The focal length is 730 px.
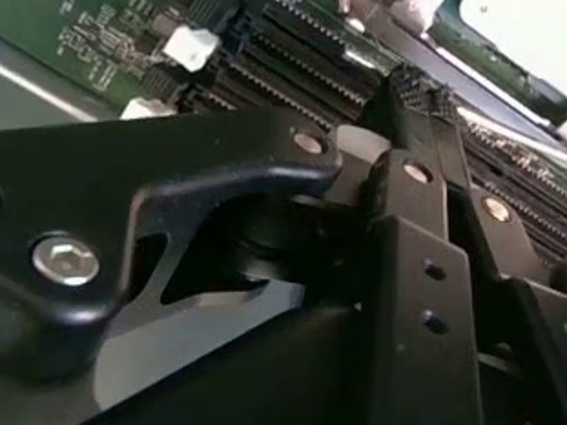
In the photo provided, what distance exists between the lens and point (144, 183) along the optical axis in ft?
0.288

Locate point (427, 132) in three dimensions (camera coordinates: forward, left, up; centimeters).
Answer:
(13.8, -2.8, 1.6)

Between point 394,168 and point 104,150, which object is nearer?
point 104,150

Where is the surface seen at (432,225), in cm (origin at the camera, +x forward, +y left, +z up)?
(10.6, -2.2, -0.2)

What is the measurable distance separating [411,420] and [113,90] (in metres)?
0.130

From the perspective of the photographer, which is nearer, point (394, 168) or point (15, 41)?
point (394, 168)

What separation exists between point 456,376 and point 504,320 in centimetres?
2.6

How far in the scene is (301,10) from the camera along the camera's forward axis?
158mm

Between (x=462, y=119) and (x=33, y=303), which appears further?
(x=462, y=119)

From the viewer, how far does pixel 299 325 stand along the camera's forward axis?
0.084 m

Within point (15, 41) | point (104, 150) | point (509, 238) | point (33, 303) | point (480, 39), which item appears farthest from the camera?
point (15, 41)

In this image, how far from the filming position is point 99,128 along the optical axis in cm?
9.4

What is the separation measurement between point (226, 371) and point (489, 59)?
4.24 inches

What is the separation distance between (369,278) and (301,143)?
0.091 ft

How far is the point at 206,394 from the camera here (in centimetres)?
7.1

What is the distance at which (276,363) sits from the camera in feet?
0.255

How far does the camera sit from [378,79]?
16.5 centimetres

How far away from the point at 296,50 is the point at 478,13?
0.136ft

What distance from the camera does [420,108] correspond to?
0.479ft

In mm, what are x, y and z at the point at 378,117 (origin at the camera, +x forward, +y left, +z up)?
(149, -20, 20)

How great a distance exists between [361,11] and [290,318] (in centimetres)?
8.8

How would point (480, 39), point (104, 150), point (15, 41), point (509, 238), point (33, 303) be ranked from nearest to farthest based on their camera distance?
1. point (33, 303)
2. point (104, 150)
3. point (509, 238)
4. point (480, 39)
5. point (15, 41)

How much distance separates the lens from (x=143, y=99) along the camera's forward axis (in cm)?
15.7
